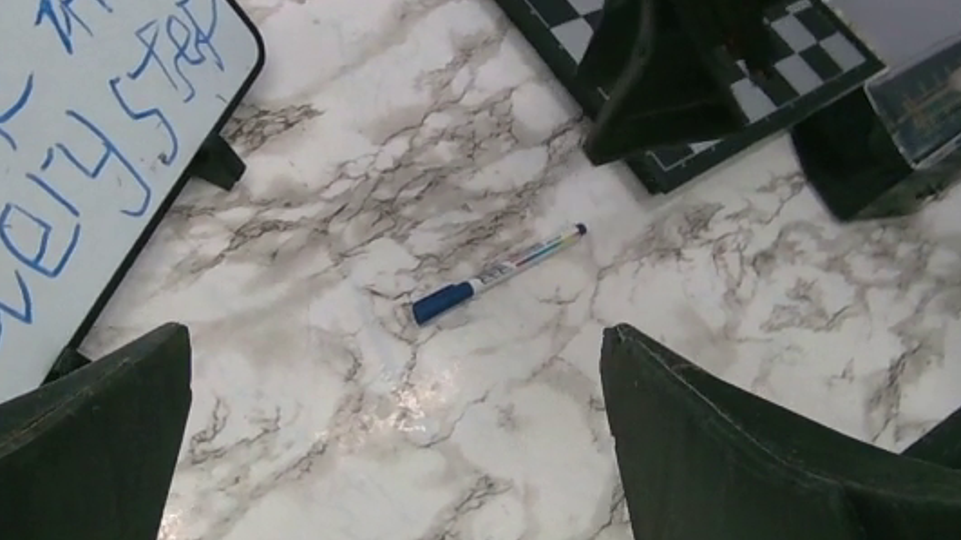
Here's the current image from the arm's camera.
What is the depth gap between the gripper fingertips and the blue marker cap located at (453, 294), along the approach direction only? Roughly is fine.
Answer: 7 inches
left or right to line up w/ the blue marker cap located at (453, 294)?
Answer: Right
